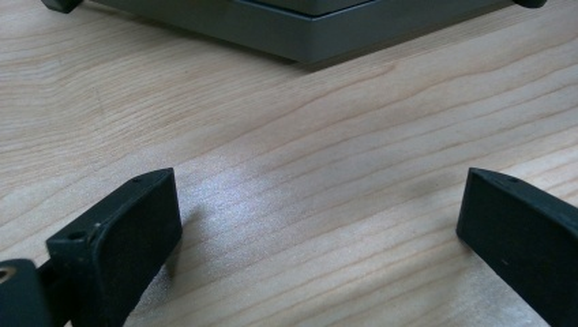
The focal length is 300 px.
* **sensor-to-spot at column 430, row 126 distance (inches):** 5.8
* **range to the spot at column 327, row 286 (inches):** 4.4
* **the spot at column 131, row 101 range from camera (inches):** 6.3
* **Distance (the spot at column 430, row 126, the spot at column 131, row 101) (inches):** 6.2
